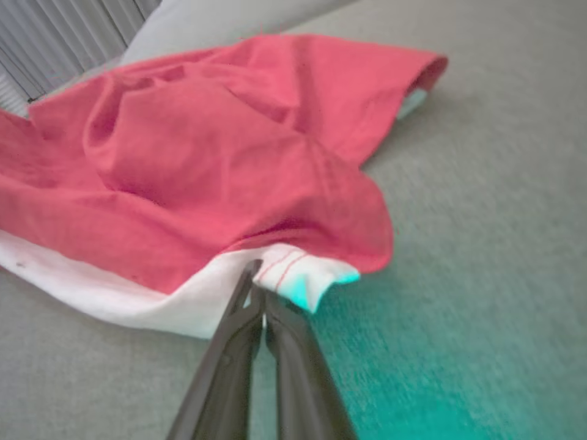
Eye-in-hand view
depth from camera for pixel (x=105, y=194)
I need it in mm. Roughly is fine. roughly 141 mm
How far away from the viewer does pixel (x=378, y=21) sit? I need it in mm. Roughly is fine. roughly 260 mm
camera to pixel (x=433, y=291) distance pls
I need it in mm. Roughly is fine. roughly 105 mm
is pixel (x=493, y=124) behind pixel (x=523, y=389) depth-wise yes
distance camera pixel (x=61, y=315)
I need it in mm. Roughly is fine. roughly 135 mm
